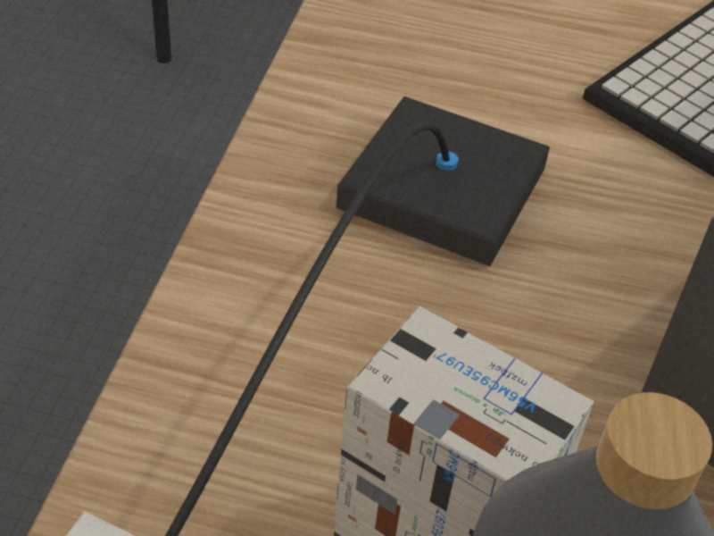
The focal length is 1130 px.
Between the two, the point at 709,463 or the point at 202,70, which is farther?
the point at 202,70

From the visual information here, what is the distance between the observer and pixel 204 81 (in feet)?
6.737

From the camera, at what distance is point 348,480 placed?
1.886ft

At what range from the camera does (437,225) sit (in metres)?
0.791

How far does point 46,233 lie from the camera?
177.1cm

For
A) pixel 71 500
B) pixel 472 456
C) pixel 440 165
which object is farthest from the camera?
pixel 440 165

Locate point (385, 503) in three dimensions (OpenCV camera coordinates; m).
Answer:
(0.014, 0.118, 0.567)

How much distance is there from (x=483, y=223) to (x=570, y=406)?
0.282 metres

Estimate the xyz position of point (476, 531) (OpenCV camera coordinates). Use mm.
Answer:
(41, 90, 388)

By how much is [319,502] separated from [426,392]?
0.547 ft

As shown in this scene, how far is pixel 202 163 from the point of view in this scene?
1904 millimetres

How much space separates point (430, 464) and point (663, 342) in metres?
0.215

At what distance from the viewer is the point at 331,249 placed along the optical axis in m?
0.599

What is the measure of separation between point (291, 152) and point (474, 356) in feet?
1.210

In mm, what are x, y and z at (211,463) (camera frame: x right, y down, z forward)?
(-68, 92, 532)

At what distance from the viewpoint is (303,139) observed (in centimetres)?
87.8

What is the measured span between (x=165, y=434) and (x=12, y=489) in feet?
2.824

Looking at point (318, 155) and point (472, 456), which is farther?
point (318, 155)

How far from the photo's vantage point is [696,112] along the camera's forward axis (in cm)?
90.4

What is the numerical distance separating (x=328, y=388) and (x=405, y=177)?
18.1 cm

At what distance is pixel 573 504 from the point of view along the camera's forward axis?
345 millimetres

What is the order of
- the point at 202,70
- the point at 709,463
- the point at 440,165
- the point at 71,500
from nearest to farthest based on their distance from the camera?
the point at 71,500
the point at 709,463
the point at 440,165
the point at 202,70

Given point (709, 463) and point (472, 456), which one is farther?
point (709, 463)
